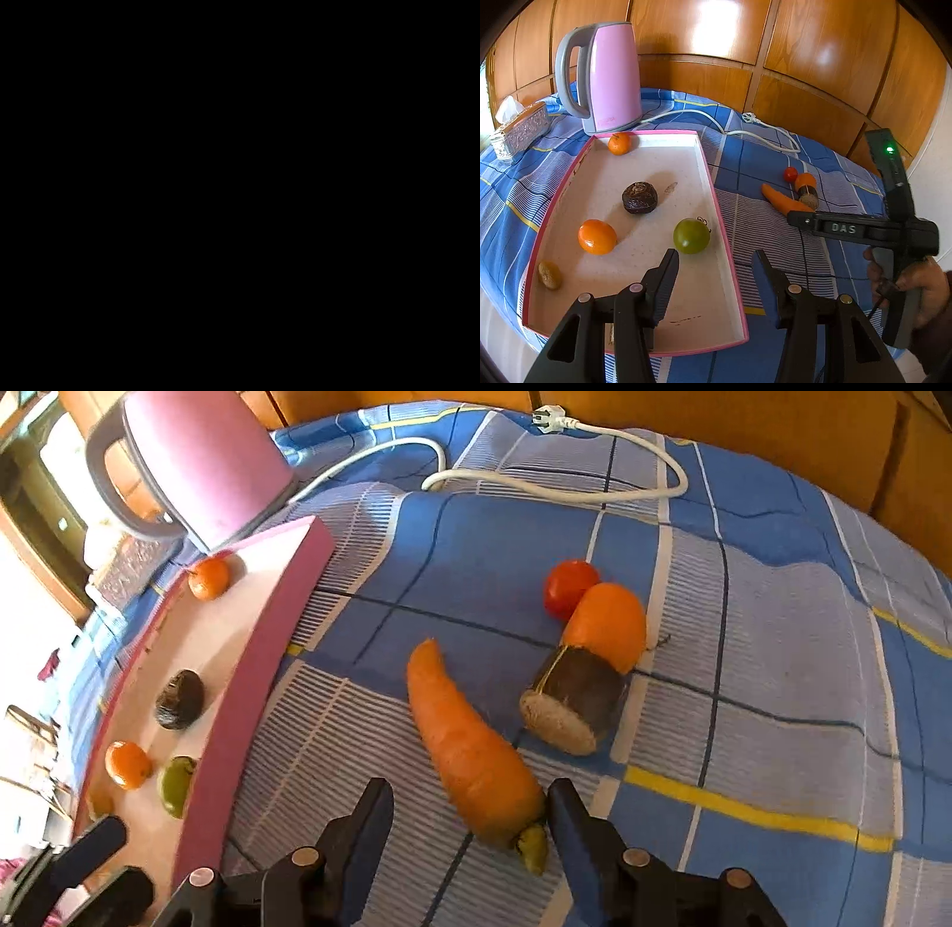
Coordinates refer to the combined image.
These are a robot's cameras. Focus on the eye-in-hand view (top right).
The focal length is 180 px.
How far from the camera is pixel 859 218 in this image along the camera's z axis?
4.10 inches

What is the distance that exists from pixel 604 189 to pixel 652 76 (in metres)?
0.39

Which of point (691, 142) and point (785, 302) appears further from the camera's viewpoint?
point (691, 142)

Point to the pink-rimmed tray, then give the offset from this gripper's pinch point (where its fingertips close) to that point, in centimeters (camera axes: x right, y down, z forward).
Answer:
(686, 191), offset (-3.4, -5.2, 9.4)

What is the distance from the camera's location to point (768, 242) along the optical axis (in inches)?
7.84

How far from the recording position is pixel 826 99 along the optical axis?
0.37 metres

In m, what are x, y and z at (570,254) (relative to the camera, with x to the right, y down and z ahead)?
(-0.145, 0.051, 0.135)

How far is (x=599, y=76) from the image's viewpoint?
0.679 ft

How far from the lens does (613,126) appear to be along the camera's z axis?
28.8 centimetres

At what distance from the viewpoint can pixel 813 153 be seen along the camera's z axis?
400 mm

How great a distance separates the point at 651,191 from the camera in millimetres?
187

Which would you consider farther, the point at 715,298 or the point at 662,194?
the point at 662,194

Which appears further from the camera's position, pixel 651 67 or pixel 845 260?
pixel 651 67

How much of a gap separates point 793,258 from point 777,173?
0.549ft

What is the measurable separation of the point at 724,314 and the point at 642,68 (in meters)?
0.57

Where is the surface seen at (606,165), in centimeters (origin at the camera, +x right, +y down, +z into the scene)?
(-16.3, -6.0, 23.3)

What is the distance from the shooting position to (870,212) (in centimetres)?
29.8

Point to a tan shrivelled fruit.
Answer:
(549, 275)

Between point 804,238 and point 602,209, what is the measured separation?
9.93 inches
